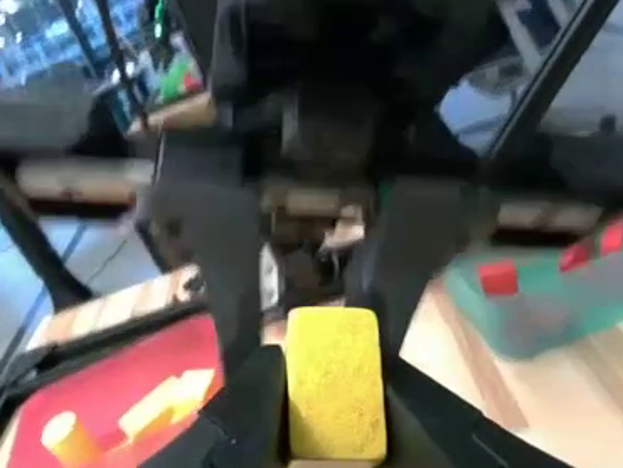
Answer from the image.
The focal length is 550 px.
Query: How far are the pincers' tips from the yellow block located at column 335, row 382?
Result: 24 mm
